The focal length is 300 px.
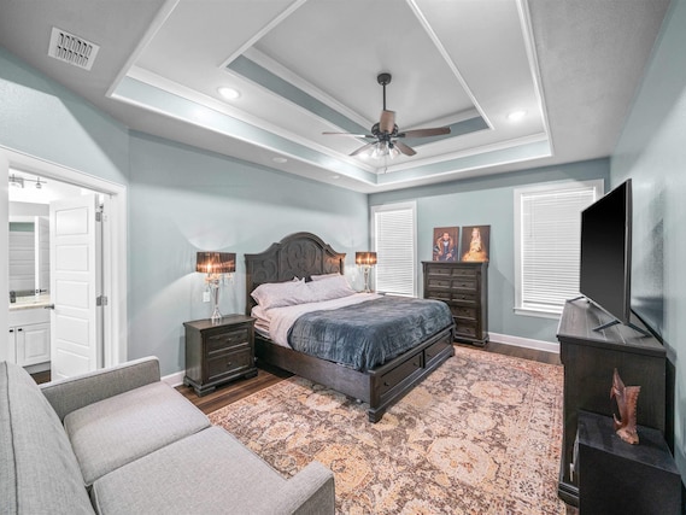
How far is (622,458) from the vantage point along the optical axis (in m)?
1.27

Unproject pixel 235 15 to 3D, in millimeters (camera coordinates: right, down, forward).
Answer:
(-700, -1596, 1994)

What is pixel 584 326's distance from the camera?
6.26 feet

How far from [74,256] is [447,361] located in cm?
426

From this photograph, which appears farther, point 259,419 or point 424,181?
point 424,181

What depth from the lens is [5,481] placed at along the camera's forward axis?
75 centimetres

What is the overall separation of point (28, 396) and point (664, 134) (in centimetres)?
342

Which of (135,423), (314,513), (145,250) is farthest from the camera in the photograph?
(145,250)

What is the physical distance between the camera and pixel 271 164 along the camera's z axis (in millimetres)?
4244

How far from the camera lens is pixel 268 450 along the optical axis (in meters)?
2.19

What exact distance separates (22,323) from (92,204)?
6.56 ft

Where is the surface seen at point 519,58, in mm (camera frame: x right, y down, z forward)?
(1414, -1591, 2328)

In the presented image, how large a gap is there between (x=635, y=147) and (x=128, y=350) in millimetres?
4875

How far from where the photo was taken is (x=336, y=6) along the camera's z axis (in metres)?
2.08

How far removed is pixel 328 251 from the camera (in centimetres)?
528

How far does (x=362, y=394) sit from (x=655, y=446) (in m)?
1.86

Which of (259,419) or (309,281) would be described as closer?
(259,419)

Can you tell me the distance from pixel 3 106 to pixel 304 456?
115 inches

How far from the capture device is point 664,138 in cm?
161

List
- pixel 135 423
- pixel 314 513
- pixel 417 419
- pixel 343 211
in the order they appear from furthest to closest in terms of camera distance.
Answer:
1. pixel 343 211
2. pixel 417 419
3. pixel 135 423
4. pixel 314 513

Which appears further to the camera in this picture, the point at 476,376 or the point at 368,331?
the point at 476,376

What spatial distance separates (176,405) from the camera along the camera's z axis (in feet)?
6.05

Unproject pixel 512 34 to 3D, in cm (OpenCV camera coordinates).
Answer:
(121, -158, 206)
